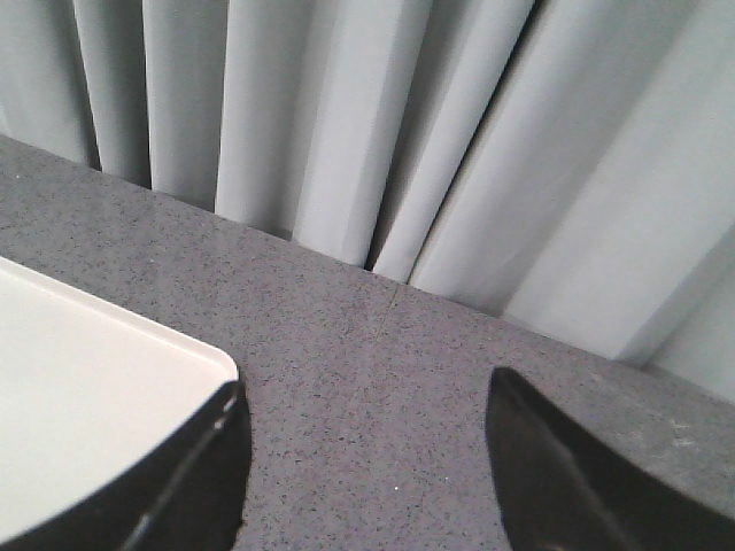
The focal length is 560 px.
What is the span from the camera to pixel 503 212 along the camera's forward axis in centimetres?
56.2

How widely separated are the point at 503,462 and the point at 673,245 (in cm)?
49.5

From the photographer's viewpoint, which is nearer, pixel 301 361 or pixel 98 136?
pixel 301 361

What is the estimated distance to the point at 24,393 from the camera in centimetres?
44.6

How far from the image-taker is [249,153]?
603 mm

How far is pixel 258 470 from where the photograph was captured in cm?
44.0

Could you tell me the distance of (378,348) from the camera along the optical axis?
1.830 ft

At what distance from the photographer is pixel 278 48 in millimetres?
540

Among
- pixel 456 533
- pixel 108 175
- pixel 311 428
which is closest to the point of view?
pixel 456 533

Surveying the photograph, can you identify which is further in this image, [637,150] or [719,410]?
[719,410]

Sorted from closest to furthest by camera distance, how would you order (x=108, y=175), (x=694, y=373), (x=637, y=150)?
(x=637, y=150) < (x=694, y=373) < (x=108, y=175)

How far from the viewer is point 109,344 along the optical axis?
493 millimetres

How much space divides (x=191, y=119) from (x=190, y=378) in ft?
0.995

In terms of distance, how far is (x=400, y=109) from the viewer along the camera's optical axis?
0.524 m

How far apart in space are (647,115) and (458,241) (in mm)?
202

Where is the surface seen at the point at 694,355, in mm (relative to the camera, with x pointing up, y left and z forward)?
(-102, -362, 626)

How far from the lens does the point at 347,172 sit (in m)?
0.573

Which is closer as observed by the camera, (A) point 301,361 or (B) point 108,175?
(A) point 301,361

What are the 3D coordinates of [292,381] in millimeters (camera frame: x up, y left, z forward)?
(-107, 64, 508)

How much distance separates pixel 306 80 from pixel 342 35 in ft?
0.253

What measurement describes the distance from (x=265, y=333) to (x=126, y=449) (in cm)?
15.9

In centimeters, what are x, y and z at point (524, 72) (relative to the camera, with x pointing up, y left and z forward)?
(15.6, -13.2, 46.9)

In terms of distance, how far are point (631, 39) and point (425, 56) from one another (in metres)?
0.166
